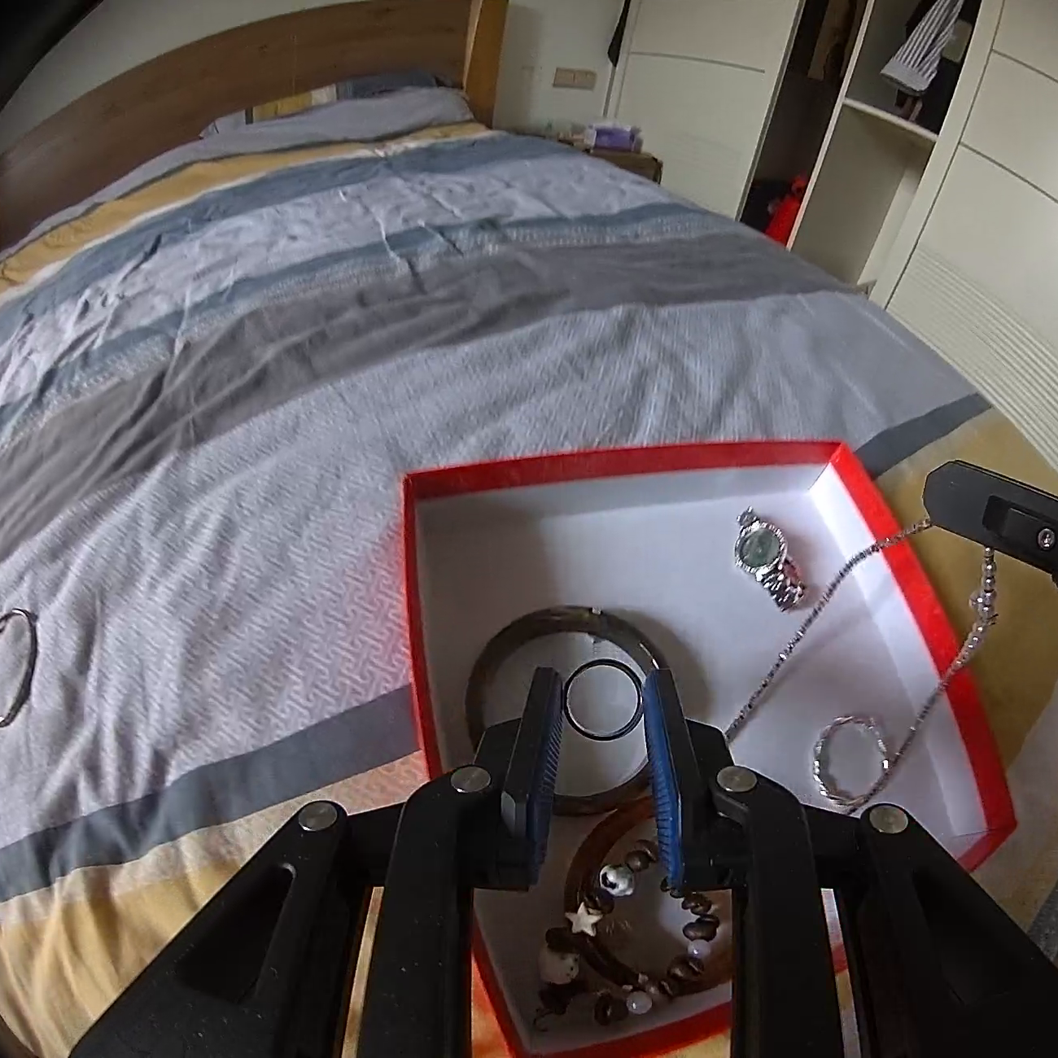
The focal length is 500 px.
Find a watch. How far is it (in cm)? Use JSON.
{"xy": [761, 545], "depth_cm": 21.9}
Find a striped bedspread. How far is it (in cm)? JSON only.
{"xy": [191, 391], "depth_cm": 23.8}
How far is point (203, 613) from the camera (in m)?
0.162
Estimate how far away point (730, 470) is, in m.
0.225
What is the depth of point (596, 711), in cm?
17.7
